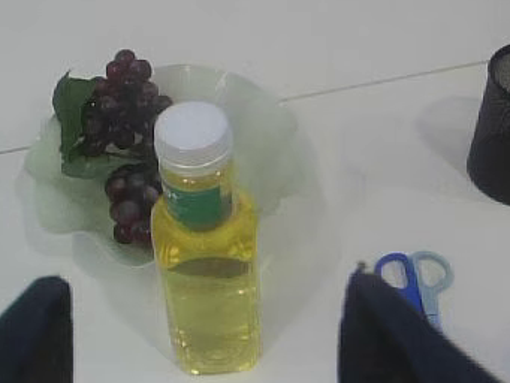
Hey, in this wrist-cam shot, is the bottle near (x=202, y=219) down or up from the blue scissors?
Up
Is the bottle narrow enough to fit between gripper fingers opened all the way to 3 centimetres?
No
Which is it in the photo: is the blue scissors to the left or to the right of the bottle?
Right
